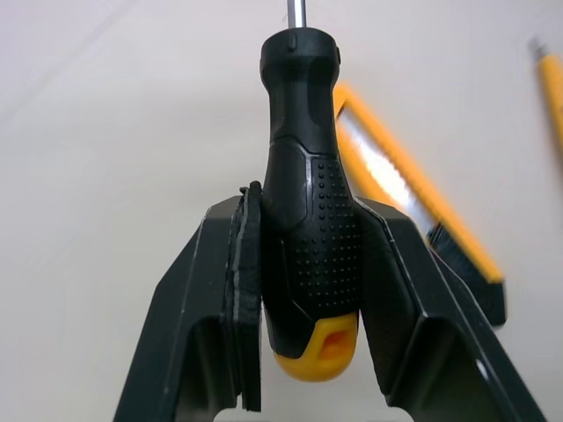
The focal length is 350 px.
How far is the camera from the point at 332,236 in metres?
0.076

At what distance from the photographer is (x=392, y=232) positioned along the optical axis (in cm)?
6.9

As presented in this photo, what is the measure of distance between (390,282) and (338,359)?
26mm

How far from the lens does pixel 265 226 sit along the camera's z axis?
0.263 feet

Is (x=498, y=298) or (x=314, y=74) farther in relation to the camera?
(x=498, y=298)

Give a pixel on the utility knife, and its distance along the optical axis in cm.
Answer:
(413, 207), 17.1 cm

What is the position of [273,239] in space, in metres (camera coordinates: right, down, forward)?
(-0.002, 0.007, 0.078)

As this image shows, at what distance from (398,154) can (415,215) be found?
0.035 meters

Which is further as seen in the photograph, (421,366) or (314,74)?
(314,74)

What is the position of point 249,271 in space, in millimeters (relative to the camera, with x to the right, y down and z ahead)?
(-6, 11, 61)

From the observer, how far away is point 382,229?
0.230ft

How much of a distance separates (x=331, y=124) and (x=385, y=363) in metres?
0.055

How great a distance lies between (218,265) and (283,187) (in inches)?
1.06

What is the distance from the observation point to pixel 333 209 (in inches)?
3.06

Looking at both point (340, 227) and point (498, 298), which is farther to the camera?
point (498, 298)

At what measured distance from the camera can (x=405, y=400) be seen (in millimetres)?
64

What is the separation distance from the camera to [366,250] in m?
0.076

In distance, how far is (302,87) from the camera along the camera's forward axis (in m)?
0.084
